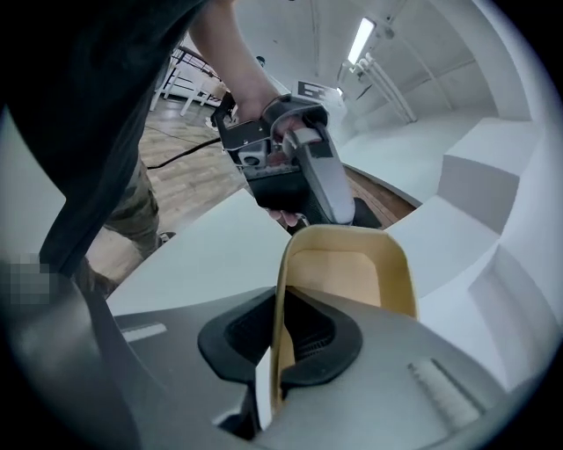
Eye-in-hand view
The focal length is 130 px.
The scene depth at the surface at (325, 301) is 7.9 cm.
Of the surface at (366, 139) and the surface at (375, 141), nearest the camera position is the surface at (375, 141).
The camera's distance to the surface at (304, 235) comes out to 12.6 cm.
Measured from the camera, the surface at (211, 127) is 214.1 cm away.
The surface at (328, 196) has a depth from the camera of 10.4 cm.
